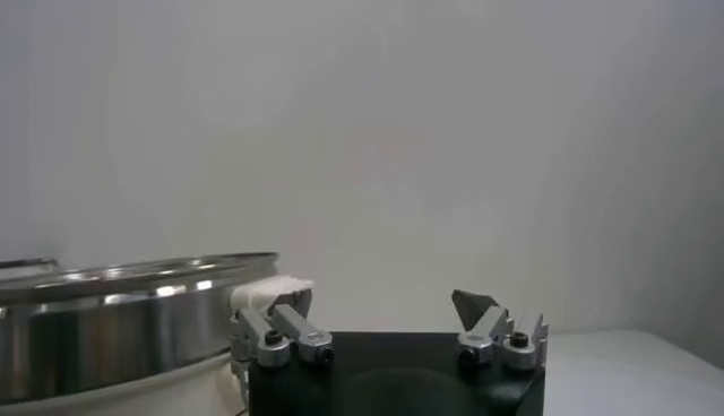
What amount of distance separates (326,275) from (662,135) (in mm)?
649

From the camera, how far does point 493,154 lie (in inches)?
26.90

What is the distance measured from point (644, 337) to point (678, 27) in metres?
0.512

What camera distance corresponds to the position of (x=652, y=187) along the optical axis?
635 mm

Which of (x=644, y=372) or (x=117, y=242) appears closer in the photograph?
(x=644, y=372)

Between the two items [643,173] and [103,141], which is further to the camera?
[103,141]

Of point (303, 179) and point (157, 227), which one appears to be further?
point (157, 227)

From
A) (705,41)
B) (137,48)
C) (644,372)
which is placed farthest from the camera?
(137,48)

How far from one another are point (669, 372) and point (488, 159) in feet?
1.317

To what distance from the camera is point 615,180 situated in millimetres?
646

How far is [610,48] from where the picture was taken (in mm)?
639

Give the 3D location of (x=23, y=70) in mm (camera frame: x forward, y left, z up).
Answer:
(868, 798, 330)

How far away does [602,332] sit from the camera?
0.632 metres

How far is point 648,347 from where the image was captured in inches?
21.74

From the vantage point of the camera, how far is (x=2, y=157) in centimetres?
92.4

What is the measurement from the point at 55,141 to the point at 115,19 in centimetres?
31.6

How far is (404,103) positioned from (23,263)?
94.8cm

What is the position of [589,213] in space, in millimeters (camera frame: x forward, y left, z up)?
(655, -393, -1)

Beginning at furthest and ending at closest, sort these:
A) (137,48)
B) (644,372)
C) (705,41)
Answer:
(137,48) > (705,41) > (644,372)

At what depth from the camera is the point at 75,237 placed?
888mm

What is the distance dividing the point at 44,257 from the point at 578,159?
47.39 inches

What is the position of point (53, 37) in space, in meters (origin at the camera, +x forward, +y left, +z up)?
(0.847, 0.710, 0.397)

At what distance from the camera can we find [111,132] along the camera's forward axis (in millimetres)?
846
